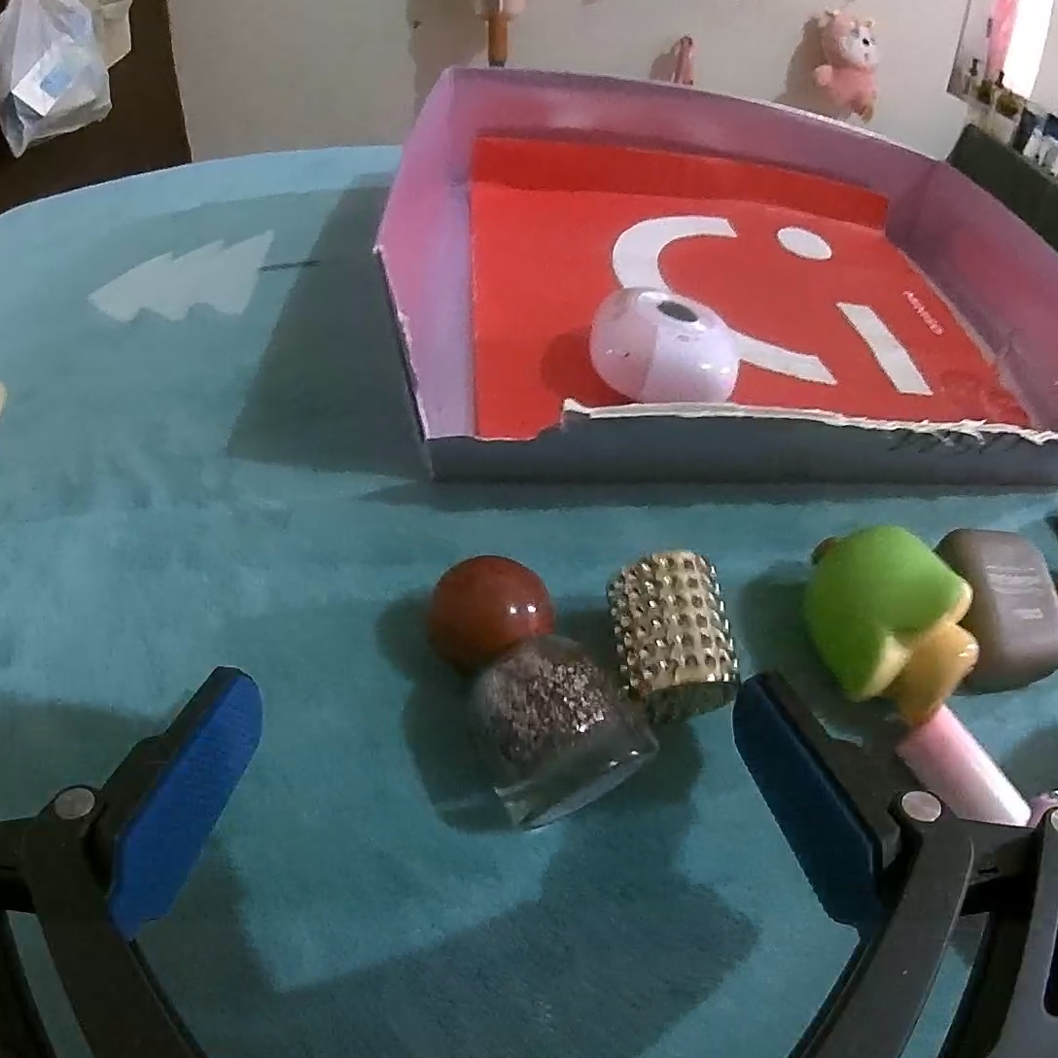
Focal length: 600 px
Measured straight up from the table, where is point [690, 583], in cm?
About 2.1 centimeters
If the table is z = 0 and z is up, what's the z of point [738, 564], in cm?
About 0.0 centimeters
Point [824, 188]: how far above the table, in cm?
About 2.5 centimeters
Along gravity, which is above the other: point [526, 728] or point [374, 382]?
Point [526, 728]
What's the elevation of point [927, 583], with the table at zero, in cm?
About 3.1 centimeters
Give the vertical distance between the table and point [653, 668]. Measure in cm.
About 1.7 centimeters
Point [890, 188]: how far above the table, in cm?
About 3.4 centimeters
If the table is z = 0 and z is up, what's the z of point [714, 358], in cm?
About 2.6 centimeters
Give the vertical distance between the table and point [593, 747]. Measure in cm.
About 2.4 centimeters
